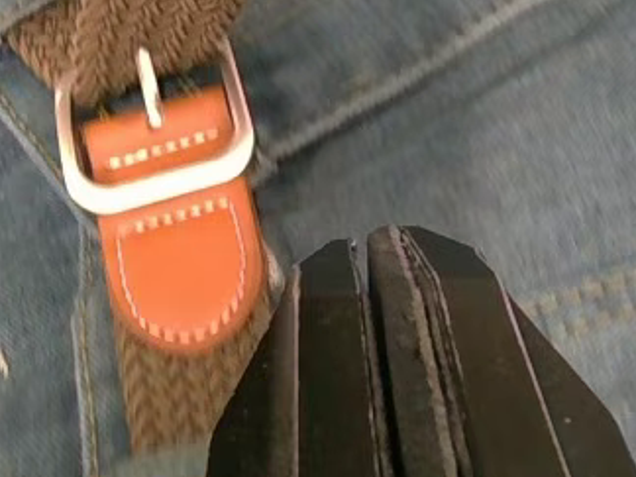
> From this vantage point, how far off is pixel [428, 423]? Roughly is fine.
~6 centimeters.
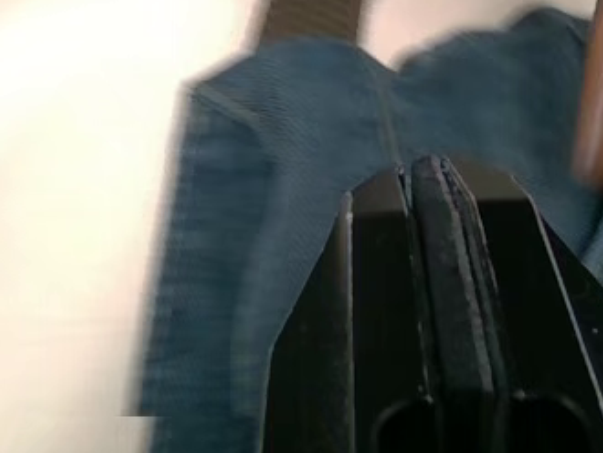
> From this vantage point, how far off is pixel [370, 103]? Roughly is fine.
~17 centimeters.
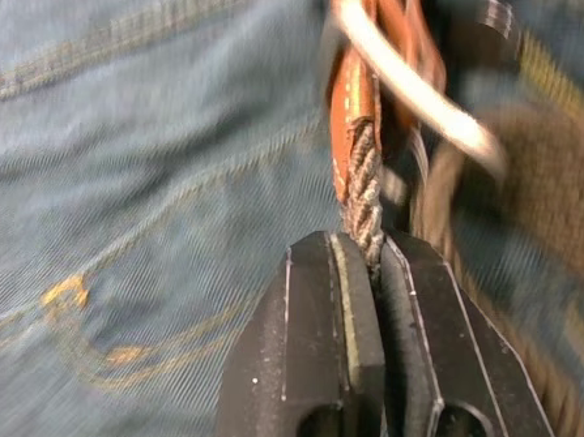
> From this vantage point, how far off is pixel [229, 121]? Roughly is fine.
~15 centimeters.
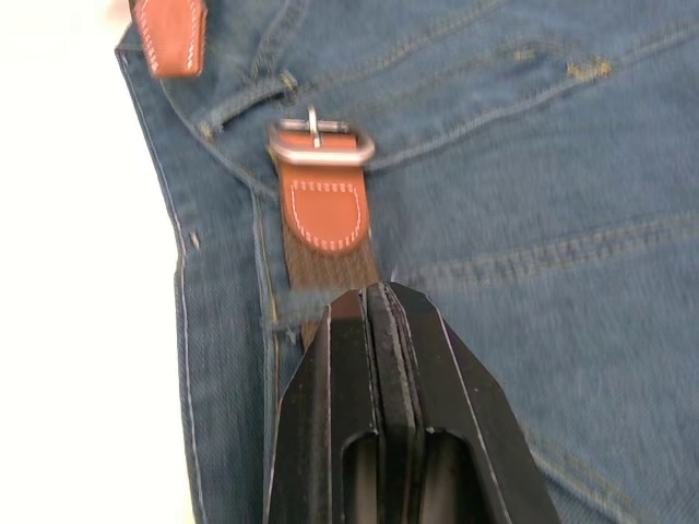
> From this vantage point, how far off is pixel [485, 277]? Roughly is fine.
~13 centimeters.
